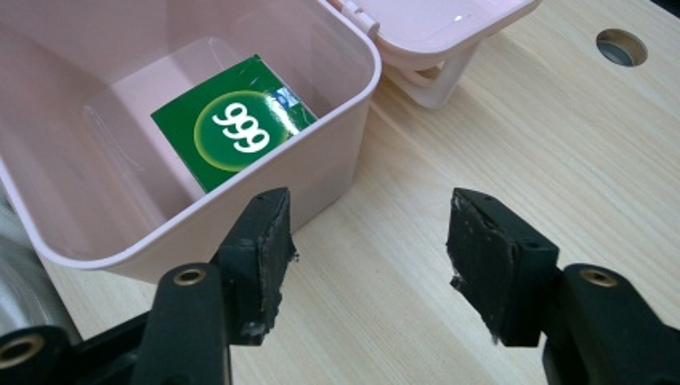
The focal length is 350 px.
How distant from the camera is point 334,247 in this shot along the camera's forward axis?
254 millimetres

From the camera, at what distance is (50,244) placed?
0.123 meters

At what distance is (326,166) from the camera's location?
0.622 feet

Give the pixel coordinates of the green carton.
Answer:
(241, 127)

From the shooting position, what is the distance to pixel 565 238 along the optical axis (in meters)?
0.263

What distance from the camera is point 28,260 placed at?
0.243m

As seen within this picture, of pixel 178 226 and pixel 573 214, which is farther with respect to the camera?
pixel 573 214

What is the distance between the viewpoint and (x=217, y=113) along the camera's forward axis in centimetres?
19.9

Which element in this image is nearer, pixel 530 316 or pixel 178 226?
pixel 530 316

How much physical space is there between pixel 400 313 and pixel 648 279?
0.612 ft

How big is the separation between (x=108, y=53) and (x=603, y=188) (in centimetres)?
41.3

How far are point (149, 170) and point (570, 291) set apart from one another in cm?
28.0

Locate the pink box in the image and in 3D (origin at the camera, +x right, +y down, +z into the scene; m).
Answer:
(329,182), at (-0.006, -0.007, 0.215)

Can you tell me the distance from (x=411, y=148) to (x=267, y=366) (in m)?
0.194

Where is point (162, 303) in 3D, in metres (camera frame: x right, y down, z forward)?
(-0.031, 0.019, 0.061)

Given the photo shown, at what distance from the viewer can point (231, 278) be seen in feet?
0.240

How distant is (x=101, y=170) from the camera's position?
0.261 meters

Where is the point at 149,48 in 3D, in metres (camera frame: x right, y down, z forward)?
(-0.161, -0.123, 0.294)
